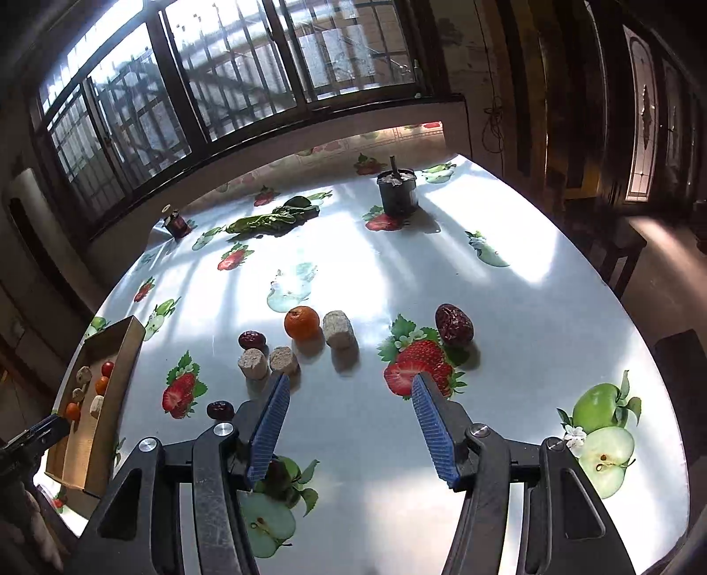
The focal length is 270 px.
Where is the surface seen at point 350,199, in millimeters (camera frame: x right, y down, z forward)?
(2, -198, 479)

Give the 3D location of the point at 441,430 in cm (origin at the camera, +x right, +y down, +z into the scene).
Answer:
(3.0, 4.1, 7.8)

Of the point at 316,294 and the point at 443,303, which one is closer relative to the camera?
the point at 443,303

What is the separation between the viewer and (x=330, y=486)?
165mm

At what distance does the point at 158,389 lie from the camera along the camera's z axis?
0.881 ft

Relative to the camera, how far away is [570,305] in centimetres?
18.9

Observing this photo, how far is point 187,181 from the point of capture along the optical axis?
3.764 ft

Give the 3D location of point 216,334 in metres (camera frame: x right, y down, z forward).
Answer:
(-0.166, 0.036, 0.310)

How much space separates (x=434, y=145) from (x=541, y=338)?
0.54 metres

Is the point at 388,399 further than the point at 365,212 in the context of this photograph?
No

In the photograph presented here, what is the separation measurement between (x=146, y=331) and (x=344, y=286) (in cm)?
34.8

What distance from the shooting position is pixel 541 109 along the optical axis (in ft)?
2.26

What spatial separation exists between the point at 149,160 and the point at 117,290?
4.043 ft

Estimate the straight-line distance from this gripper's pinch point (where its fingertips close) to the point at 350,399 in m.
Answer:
0.09

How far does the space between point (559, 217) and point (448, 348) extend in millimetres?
1213

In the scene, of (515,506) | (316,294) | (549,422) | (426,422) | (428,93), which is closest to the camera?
(426,422)

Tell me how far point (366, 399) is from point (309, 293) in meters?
0.15

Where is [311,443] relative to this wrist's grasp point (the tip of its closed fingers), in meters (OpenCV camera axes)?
(-0.030, 0.072, 0.064)

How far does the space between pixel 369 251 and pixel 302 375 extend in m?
0.18

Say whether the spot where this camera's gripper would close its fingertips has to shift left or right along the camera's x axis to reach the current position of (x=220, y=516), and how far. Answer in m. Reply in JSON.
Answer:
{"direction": "left", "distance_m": 0.029}

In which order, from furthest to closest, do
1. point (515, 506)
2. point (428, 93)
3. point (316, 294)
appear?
point (428, 93) → point (316, 294) → point (515, 506)

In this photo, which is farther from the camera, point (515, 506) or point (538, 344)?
point (538, 344)

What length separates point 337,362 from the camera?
0.794ft

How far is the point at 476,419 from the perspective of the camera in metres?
0.17

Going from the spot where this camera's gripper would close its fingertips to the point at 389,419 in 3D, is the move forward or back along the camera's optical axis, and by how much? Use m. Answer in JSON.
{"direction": "forward", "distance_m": 0.063}

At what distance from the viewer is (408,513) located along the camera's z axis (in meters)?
0.14

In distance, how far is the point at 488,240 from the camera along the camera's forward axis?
300 mm
